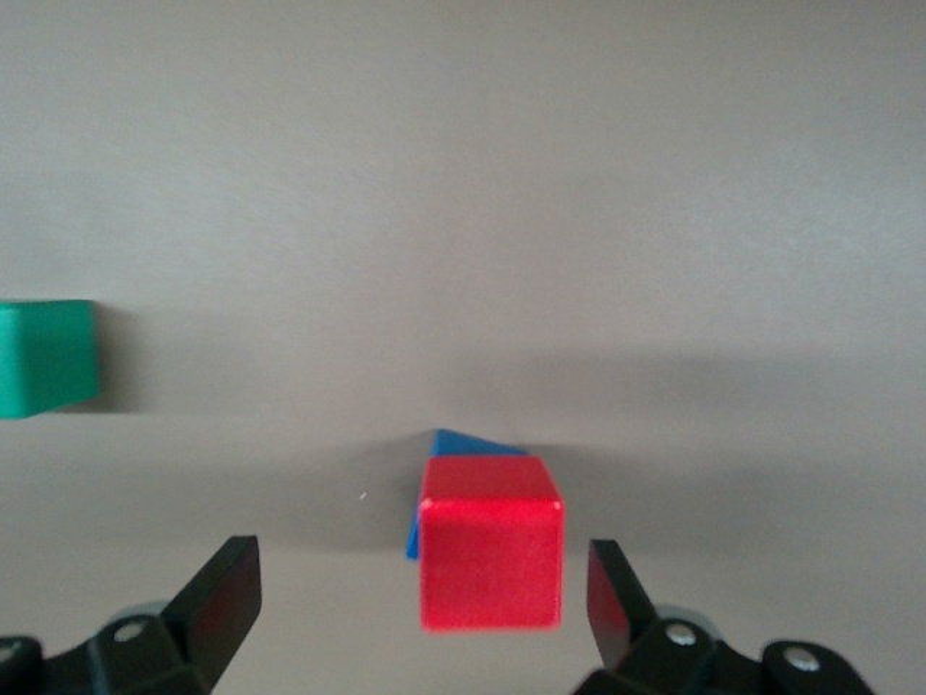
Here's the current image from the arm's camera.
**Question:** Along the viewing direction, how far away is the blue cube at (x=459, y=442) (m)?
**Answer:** I'd say 0.280 m.

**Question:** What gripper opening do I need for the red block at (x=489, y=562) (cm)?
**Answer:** About 4.8 cm across.

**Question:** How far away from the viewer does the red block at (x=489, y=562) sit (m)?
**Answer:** The camera is 0.189 m from the red block at (x=489, y=562).

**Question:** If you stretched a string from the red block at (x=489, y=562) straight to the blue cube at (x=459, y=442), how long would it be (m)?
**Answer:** Best guess: 0.095 m.

